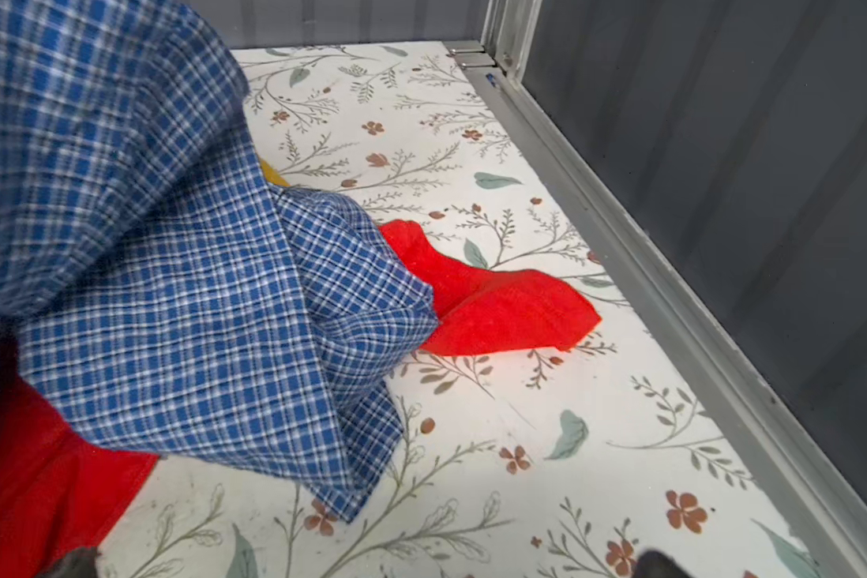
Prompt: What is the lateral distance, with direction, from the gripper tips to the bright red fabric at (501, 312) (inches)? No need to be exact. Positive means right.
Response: 3

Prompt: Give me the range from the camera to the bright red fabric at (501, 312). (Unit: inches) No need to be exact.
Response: 10

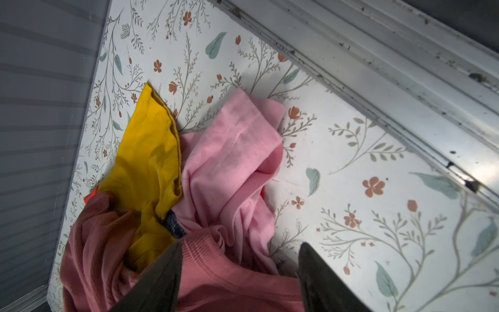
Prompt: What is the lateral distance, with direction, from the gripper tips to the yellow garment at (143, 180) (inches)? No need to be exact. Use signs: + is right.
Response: -6

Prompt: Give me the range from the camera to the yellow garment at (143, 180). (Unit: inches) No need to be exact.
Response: 11

